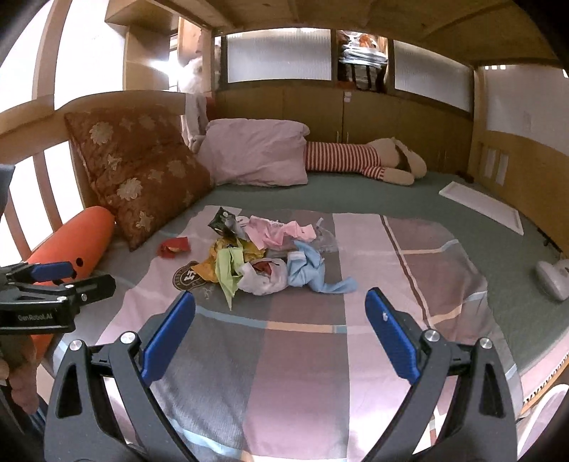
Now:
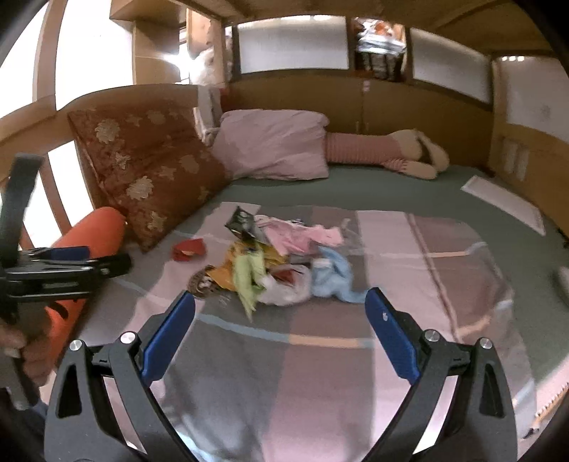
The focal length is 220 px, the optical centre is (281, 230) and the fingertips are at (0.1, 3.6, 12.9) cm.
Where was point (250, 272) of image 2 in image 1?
[230, 263]
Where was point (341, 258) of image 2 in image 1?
[315, 251]
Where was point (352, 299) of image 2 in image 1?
[325, 290]
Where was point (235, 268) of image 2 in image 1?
[217, 261]
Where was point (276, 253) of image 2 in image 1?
[254, 248]
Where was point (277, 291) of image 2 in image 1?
[255, 281]
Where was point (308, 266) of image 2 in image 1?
[284, 259]
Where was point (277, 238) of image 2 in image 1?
[256, 235]
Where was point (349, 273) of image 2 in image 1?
[321, 265]
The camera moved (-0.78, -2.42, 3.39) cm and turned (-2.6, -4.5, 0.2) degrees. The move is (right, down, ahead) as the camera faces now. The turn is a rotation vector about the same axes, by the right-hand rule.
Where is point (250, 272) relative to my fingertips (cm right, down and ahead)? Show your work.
Same point in image 1: (230, 263)
Lens distortion: small
Without the rotation = (230, 263) rotated by (2.6, 4.5, -0.2) degrees = (248, 253)
Parallax in y = 253 - 272 = -19 px
Pixels from centre = 253 - 230 = 23 px
Depth = (focal length * move down - pixels from centre * move ahead) / parallax = (220 * (-2.42) - 23 * 3.39) / (-19) = (-532.4 - 77.97) / (-19) = -610.37 / (-19) = 32.1 cm
Right of the camera ~ -4.7 cm
Down from the camera ~ 6.2 cm
From the fingertips = (right, down, depth) - fingertips = (-4.7, 6.2, 32.1) - (0.1, 3.6, 12.9) = (-4.8, 2.6, 19.2) cm
Between the fingers? no
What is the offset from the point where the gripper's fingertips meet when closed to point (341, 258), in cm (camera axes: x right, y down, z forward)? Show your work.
Same point in image 1: (315, 251)
Lens distortion: small
Without the rotation = (315, 251) rotated by (2.6, 4.5, -0.2) degrees = (333, 241)
Parallax in y = 241 - 258 = -17 px
Pixels from centre = 241 - 230 = 11 px
Depth = (focal length * move down - pixels from centre * move ahead) / parallax = (220 * (-2.42) - 11 * 3.39) / (-17) = (-532.4 - 37.29) / (-17) = -569.69 / (-17) = 33.5 cm
Right of the camera ~ 9.4 cm
Down from the camera ~ 4.3 cm
From the fingertips = (right, down, depth) - fingertips = (9.4, 4.3, 33.5) - (0.1, 3.6, 12.9) = (9.3, 0.7, 20.6) cm
Between the fingers? no
